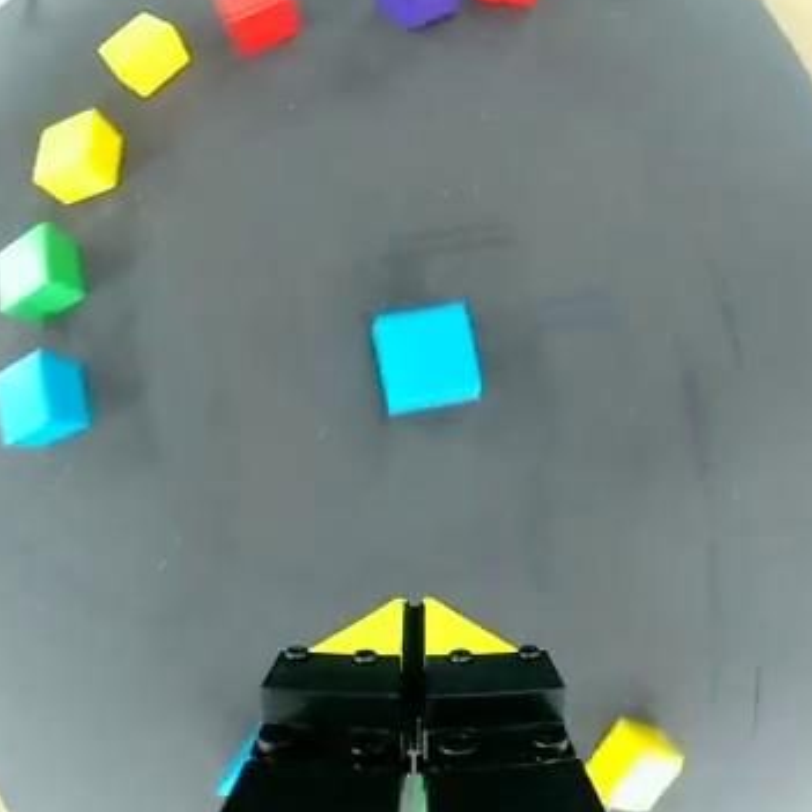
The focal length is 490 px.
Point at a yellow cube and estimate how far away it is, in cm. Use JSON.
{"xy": [79, 153], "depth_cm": 14.4}
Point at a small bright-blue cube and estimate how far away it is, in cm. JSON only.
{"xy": [424, 345], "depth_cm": 15.4}
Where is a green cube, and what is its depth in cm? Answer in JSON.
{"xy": [38, 269], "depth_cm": 14.2}
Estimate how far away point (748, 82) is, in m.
0.194
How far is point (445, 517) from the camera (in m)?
0.182
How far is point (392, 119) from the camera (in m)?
0.181
